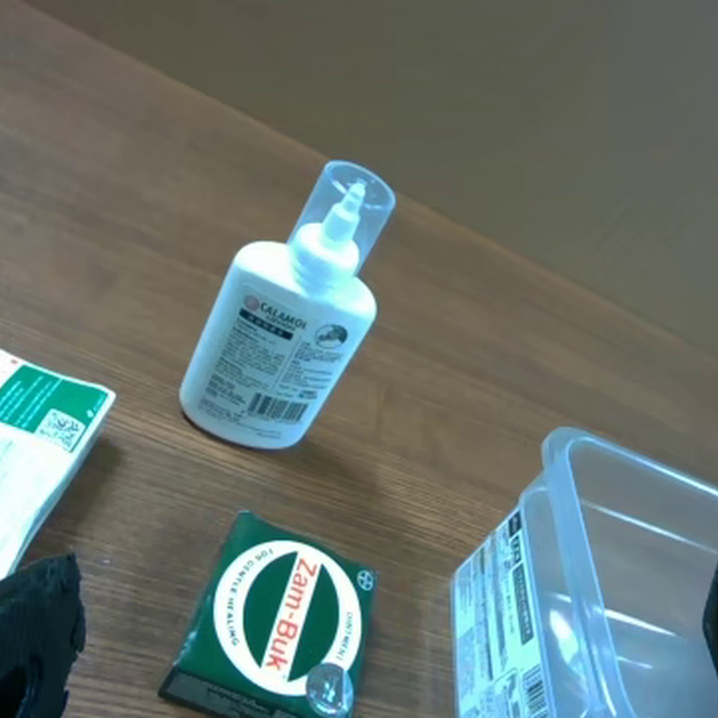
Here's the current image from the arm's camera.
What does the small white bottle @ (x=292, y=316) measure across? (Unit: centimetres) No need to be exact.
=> 6 centimetres
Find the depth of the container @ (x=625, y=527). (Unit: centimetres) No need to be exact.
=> 30 centimetres
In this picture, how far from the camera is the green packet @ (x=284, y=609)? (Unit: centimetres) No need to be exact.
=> 23 centimetres
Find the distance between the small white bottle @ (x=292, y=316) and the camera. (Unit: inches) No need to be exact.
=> 10 inches
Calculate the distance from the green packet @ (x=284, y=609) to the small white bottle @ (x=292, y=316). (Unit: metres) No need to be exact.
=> 0.11 metres
